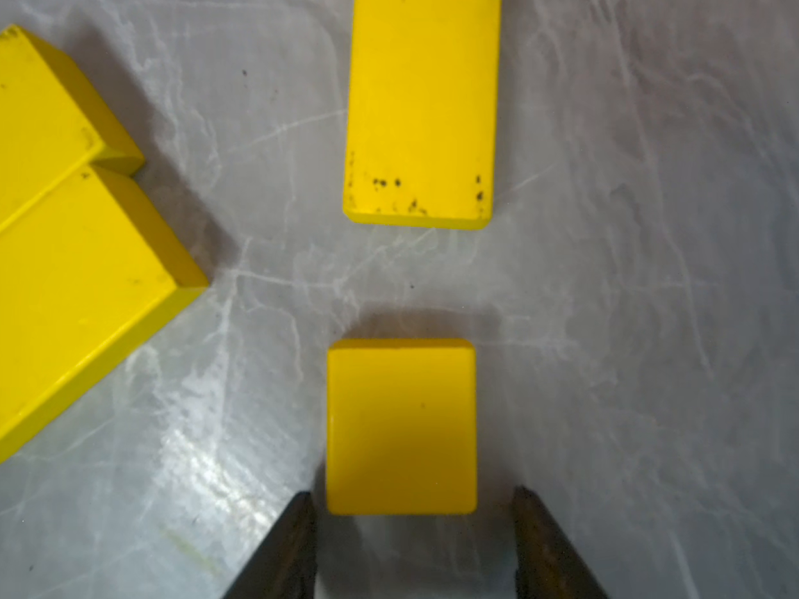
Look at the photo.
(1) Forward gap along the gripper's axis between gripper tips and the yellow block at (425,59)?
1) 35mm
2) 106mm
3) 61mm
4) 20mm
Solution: 1)
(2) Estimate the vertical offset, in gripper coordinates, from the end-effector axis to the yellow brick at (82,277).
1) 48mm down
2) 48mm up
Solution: 2)
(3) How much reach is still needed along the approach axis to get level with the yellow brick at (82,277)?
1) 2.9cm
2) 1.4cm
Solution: 2)
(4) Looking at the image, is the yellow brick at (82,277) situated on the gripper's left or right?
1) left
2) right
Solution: 1)
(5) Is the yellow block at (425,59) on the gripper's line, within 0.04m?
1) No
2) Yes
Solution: 1)
